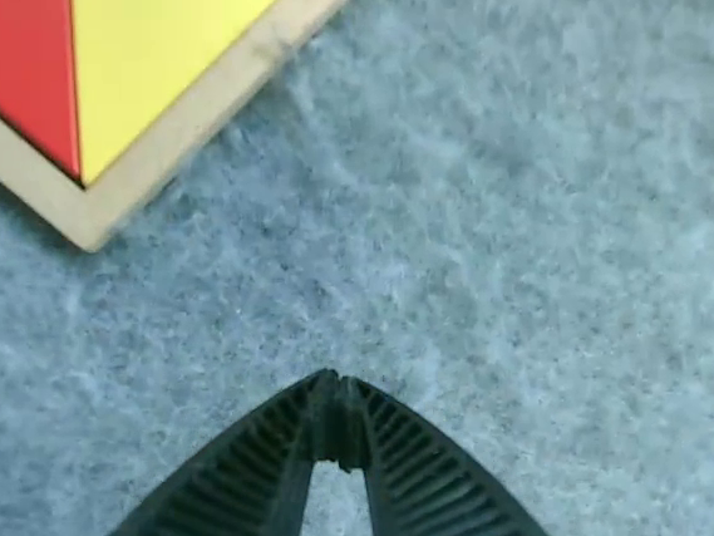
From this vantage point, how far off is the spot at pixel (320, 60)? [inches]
Around 5.7 inches.

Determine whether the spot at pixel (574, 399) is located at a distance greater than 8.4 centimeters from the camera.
yes

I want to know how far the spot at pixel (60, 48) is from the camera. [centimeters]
Depth: 13.2 centimeters.

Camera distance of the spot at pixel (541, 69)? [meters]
It's about 0.153 meters away.

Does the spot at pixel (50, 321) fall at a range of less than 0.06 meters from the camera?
no

